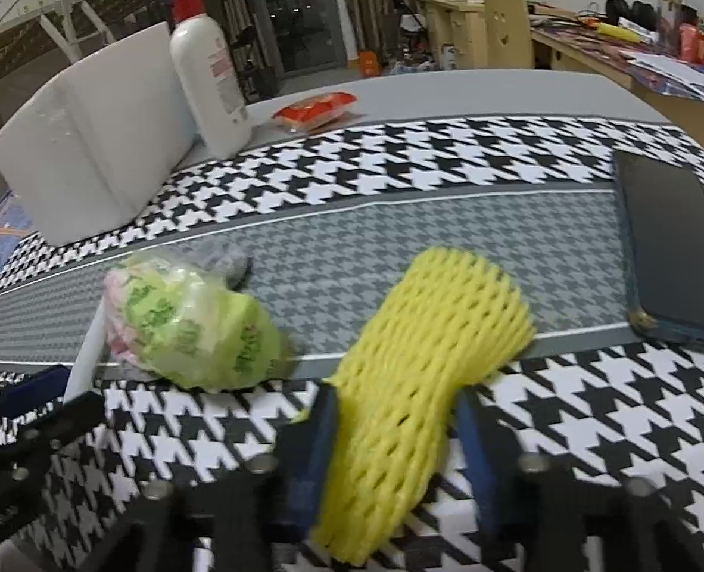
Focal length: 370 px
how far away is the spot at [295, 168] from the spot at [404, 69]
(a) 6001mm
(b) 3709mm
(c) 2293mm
(c)

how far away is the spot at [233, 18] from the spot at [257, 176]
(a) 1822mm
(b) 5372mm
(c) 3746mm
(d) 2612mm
(c)

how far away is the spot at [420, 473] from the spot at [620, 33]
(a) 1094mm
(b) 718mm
(a)

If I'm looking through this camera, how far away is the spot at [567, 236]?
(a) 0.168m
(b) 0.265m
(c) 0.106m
(a)

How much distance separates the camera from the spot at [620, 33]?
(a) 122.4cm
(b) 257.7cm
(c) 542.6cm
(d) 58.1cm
(d)

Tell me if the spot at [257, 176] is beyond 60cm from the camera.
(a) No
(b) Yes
(a)

